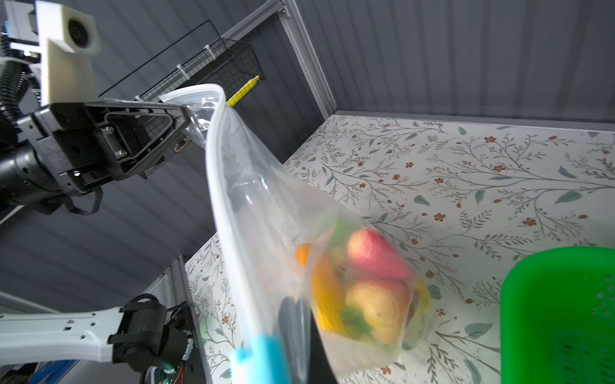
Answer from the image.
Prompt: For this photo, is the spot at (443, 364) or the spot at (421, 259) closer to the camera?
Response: That's the spot at (443, 364).

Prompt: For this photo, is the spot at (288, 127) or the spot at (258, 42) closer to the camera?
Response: That's the spot at (258, 42).

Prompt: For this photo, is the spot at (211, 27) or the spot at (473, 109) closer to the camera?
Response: That's the spot at (473, 109).

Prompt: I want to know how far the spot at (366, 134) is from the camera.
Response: Maybe 0.633 meters.

